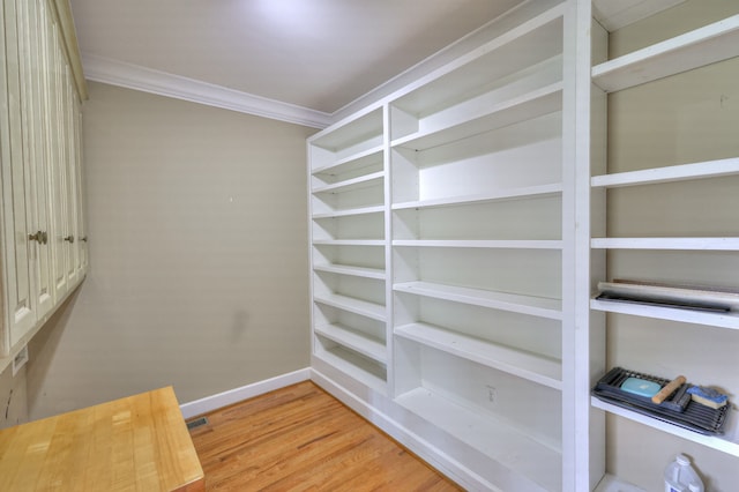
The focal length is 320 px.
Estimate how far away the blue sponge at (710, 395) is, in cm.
111.2
